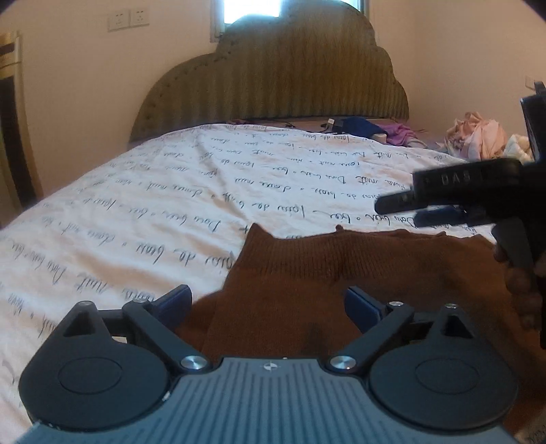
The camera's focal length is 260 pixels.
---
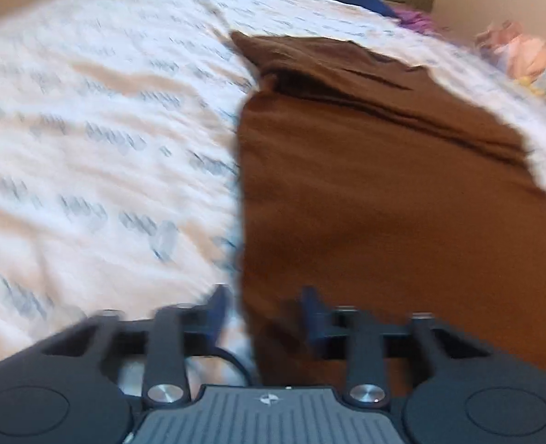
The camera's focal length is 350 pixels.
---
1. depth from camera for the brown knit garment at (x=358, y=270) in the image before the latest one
~23.2 cm
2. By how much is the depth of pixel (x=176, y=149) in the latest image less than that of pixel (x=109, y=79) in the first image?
45.7 cm
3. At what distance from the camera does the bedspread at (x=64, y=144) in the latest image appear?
~20.3 cm
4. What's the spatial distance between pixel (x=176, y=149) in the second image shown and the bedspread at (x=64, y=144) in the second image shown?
~8.2 cm
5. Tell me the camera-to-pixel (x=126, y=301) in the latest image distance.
~15.0 cm
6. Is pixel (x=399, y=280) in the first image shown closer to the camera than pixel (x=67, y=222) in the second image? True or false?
false
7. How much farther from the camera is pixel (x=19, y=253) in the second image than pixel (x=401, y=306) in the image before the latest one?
5.2 cm
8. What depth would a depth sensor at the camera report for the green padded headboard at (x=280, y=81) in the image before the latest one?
~108.2 cm
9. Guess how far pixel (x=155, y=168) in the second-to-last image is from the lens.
~40.1 cm
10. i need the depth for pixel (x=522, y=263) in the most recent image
~24.9 cm
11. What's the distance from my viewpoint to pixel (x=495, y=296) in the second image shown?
~21.4 cm
